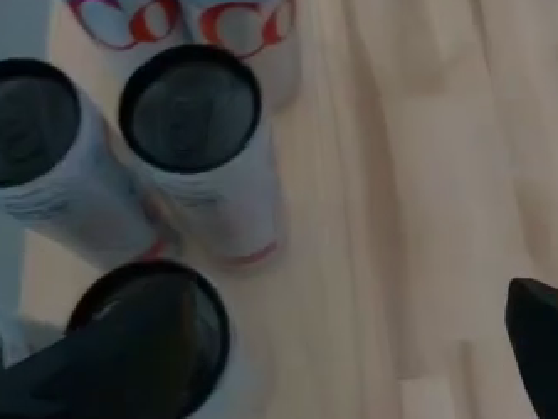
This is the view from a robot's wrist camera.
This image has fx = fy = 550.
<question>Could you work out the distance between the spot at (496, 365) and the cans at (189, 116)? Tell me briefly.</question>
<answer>The real-world distance between the spot at (496, 365) and the cans at (189, 116) is approximately 36.2 centimeters.</answer>
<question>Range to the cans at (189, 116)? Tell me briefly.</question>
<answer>Along the camera's viewing axis, the cans at (189, 116) is 20.6 centimeters out.</answer>
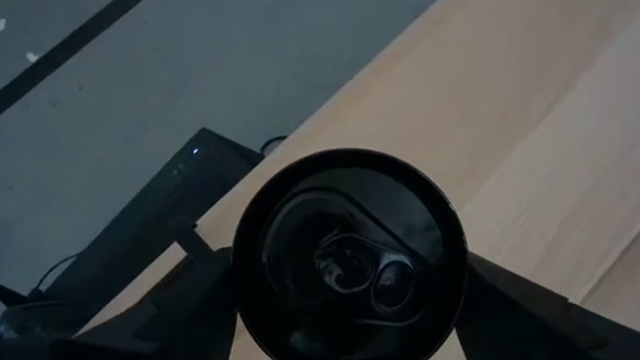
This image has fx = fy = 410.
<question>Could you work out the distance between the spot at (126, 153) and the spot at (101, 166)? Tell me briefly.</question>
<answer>The real-world distance between the spot at (126, 153) and the spot at (101, 166) is approximately 8.7 centimeters.</answer>
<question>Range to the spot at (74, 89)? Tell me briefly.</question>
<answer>Along the camera's viewing axis, the spot at (74, 89) is 133.9 centimeters out.</answer>
